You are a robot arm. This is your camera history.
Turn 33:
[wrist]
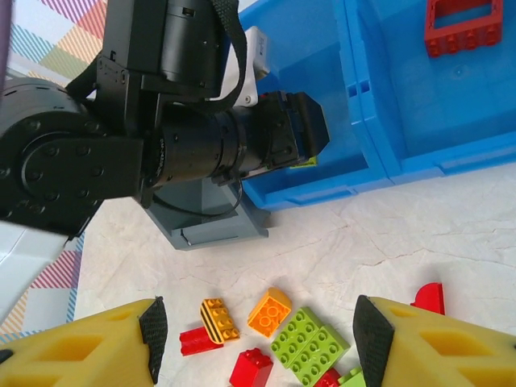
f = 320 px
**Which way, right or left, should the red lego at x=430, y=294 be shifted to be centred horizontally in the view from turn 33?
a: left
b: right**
a

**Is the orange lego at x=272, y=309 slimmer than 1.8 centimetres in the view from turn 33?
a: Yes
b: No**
b

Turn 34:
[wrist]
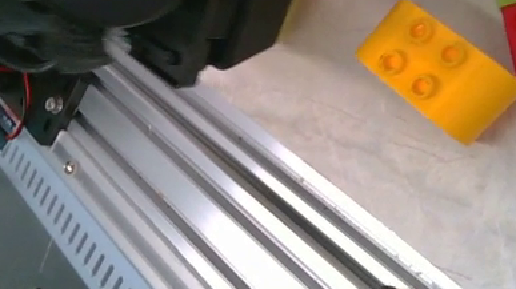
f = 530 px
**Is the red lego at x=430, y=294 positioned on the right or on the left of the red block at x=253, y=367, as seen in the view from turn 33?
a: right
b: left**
a

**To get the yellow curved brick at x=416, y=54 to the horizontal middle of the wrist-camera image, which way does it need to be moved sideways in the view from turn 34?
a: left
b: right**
a

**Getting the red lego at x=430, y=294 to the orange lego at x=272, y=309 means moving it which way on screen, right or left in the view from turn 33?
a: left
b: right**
a

